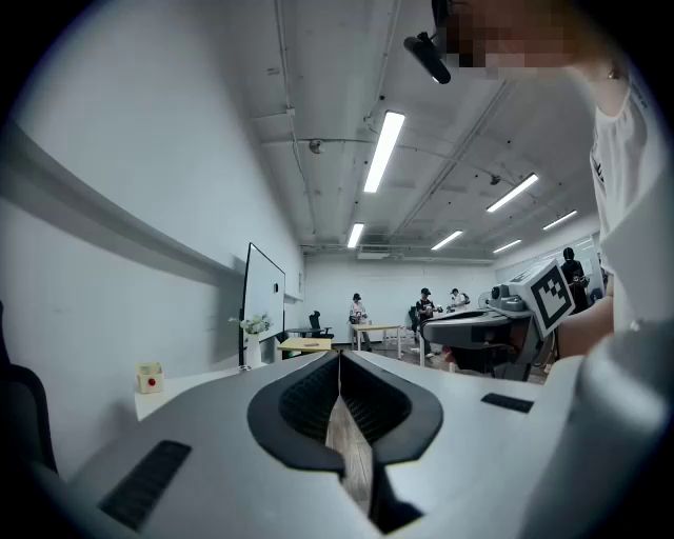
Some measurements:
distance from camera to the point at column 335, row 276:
6.09 meters
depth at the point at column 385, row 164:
1.87 meters
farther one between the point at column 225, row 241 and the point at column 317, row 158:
the point at column 317, row 158
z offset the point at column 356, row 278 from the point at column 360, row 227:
2.36 meters
